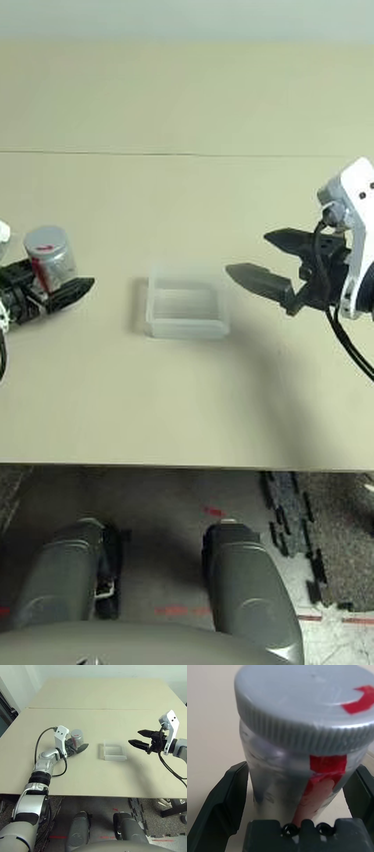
[request] Is pixel 209,829 more distant from the camera than 9.9 centimetres? (Y/N)
[reply] N
[request] Between pixel 201,840 and pixel 219,802, how far is it?
[reply] 1.8 centimetres
[request] Looking at this photo, what's the depth of pixel 253,829?
[reply] 6.2 centimetres
[request] What's the distance to pixel 267,841 from the camera position?
[reply] 5.7 centimetres
